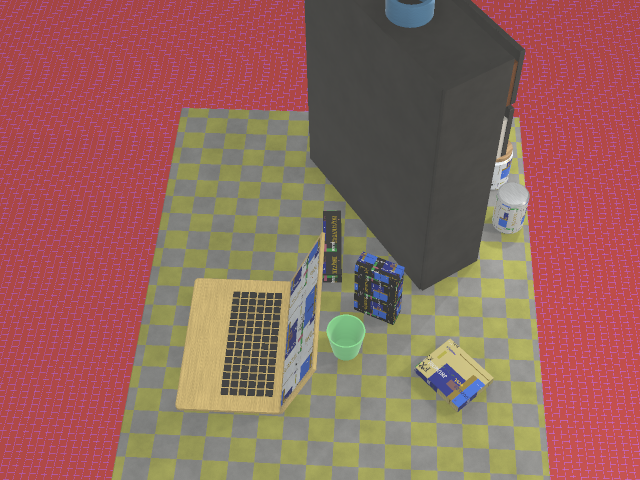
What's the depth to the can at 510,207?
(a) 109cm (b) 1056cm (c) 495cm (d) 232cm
(d)
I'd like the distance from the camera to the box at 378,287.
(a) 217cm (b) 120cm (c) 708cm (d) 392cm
(a)
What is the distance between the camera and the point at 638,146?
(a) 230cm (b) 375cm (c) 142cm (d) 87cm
(b)
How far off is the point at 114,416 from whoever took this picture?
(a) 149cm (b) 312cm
(b)
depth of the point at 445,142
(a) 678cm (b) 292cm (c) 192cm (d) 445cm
(c)
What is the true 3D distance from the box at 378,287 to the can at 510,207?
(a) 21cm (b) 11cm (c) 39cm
(c)
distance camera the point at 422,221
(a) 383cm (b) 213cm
(b)
